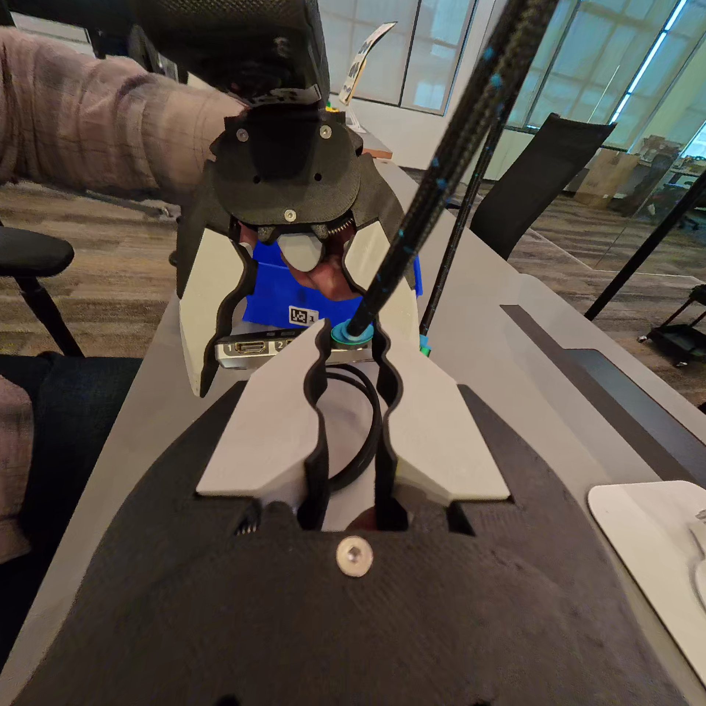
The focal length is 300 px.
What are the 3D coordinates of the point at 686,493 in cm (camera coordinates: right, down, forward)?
(36.4, 15.3, 32.4)

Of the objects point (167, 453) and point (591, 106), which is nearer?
point (167, 453)

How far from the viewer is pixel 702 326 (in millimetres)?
2291

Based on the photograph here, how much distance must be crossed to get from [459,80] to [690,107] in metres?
3.25

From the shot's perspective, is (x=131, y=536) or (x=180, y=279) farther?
(x=180, y=279)

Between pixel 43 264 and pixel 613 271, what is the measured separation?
389.0 centimetres

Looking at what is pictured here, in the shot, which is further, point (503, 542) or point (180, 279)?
point (180, 279)

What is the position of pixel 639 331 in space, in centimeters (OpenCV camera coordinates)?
(199.3, -15.2, 206.2)

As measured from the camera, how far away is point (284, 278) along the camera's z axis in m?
0.36

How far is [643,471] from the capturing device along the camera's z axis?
1.118ft

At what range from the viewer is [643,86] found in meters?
4.35

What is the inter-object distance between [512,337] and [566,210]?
550.2 cm

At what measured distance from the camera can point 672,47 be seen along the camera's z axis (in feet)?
13.35

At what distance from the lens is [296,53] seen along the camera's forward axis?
0.08 meters

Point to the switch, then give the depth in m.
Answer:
(248, 349), 0.156 m

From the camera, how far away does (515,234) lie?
39.56 inches

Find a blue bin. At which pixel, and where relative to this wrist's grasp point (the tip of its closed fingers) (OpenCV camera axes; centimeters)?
(286, 290), offset (-8.4, -6.4, 22.0)

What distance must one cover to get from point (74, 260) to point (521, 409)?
2.21 metres

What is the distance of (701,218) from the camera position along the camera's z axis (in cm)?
481.2
